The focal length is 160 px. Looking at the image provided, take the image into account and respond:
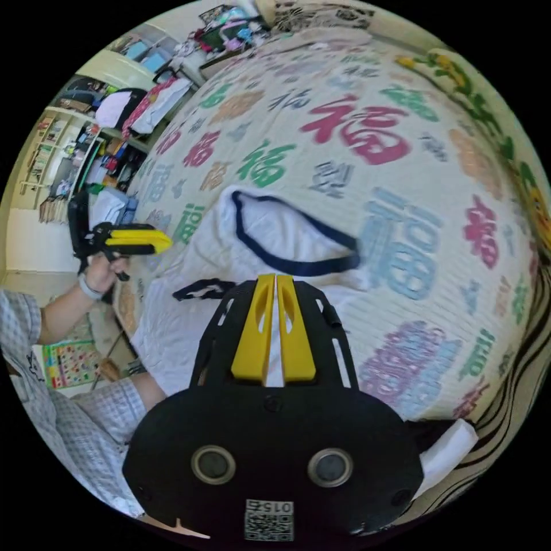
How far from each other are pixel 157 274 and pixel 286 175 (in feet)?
1.045

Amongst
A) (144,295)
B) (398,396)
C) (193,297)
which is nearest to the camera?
(398,396)

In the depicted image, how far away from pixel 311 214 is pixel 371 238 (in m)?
0.077

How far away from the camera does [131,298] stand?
1.169 ft

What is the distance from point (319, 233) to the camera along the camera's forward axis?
18.2 centimetres

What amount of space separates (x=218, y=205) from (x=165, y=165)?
0.306 metres

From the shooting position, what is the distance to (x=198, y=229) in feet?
0.827

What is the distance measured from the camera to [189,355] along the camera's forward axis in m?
0.259

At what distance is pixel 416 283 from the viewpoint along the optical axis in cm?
14.4

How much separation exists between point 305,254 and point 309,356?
141 millimetres

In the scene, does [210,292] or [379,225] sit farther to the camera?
[210,292]

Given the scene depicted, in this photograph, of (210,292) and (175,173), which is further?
(175,173)

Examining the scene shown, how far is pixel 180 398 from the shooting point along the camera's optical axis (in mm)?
43

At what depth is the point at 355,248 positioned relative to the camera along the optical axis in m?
0.168

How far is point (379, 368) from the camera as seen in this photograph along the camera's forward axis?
0.156 meters

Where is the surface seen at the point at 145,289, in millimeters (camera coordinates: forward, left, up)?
(320, 317, -22)

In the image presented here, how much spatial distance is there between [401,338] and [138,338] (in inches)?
22.62

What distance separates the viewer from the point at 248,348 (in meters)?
0.068

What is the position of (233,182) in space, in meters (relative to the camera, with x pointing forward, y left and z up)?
(0.228, 0.068, 0.157)

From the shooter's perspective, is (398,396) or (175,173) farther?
(175,173)

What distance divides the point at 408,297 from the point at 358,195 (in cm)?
13.4

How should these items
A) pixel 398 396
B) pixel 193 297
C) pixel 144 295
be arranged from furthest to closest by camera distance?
pixel 144 295 > pixel 193 297 > pixel 398 396

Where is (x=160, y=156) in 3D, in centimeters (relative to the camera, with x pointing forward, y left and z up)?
(34.1, 36.0, 39.0)
